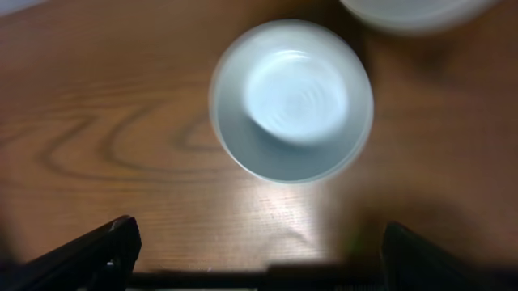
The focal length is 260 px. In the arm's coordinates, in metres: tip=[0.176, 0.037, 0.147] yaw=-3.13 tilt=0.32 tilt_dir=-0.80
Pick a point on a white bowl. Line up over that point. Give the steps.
White bowl: pixel (292, 102)
Where the gripper would land: (295, 150)
Gap right in the image: about -0.004 m
Gap up in the image: about 0.044 m
Image right, in the arm's axes = (cos(yaw), sin(yaw)) = (cos(-3.13), sin(-3.13)) = (-1.000, -0.012)
Image up, in the arm's axes = (-sin(yaw), cos(yaw)) = (0.012, -1.000)
Move = gap right * image right + gap up * image up = -0.004 * (-1.000, -0.012) + 0.044 * (0.012, -1.000) = (0.005, -0.044) m
New position = tip + move = (0.176, 0.037) + (0.005, -0.044) = (0.181, -0.007) m
Distance to move = sqrt(0.005^2 + (-0.044)^2) = 0.044 m
Lined up before moving (within 0.02 m)? 0.044 >= 0.02, so no
